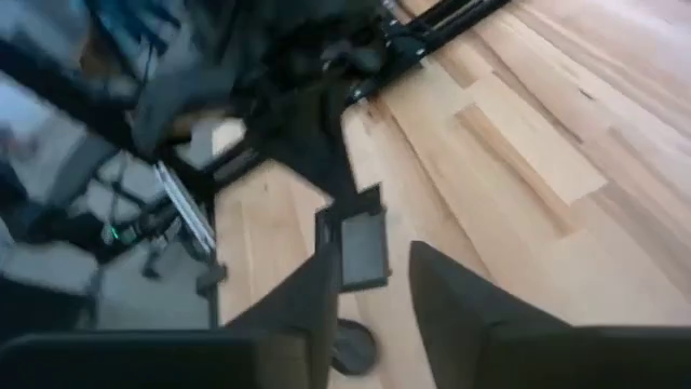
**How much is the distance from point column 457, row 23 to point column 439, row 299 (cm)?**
53.2 cm

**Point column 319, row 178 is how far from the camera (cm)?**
22.1 cm

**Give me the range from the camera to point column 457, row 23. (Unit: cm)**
51.0 cm

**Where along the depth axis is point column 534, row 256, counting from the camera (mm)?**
320 mm

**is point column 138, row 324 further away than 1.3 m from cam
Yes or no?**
yes

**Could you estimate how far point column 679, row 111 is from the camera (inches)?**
12.6 in

